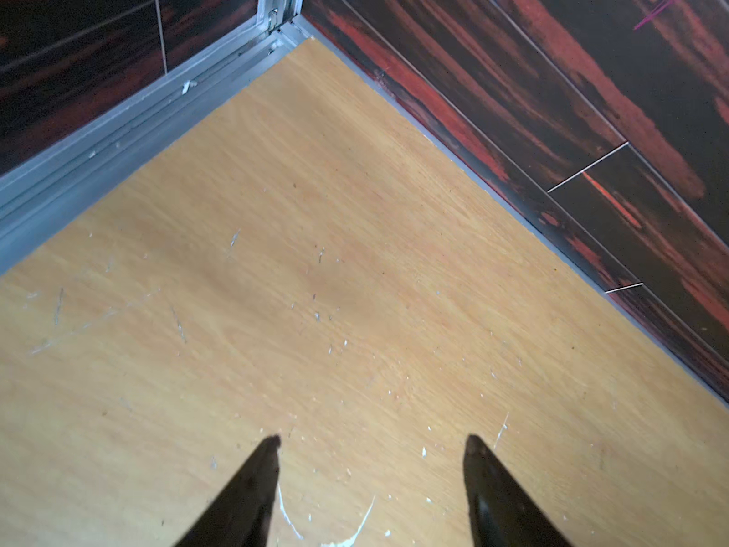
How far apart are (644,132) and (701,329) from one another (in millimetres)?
373

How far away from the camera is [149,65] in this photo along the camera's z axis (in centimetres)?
32.8

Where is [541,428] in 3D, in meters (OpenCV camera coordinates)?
(0.218, 0.179, 0.375)

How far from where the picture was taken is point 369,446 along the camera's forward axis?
0.283m

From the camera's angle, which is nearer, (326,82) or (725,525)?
(326,82)

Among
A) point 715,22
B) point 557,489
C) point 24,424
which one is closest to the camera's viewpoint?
point 24,424

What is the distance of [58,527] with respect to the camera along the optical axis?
0.620 ft

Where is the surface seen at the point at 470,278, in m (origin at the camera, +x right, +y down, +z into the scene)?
(0.142, 0.007, 0.408)

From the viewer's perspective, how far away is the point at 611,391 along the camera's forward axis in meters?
0.450

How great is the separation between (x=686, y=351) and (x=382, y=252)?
61.3cm

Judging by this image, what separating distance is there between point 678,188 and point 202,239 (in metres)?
0.556

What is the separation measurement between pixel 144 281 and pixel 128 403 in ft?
0.288

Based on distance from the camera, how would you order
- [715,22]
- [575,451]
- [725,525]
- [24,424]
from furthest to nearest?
[725,525] → [575,451] → [715,22] → [24,424]

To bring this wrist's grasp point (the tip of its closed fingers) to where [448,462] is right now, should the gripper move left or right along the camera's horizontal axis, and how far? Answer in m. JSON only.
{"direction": "right", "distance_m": 0.021}

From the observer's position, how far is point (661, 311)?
52.1 centimetres

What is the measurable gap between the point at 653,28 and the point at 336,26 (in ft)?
1.153

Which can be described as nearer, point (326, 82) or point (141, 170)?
point (141, 170)

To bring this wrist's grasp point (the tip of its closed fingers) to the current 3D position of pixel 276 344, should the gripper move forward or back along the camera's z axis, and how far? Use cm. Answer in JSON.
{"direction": "forward", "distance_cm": 18.3}

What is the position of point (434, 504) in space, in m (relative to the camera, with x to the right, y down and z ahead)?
(0.067, 0.207, 0.290)

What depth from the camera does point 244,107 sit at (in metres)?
0.347

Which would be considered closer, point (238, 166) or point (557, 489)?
point (238, 166)

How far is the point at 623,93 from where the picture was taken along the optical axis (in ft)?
1.126

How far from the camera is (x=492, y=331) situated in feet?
1.291

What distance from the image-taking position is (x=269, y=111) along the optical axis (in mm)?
359

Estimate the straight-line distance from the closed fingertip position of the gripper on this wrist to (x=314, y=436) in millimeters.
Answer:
195

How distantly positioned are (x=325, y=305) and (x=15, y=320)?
0.226m

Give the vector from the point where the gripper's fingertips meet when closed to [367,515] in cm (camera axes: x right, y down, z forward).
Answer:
(0.2, 14.5, 16.8)
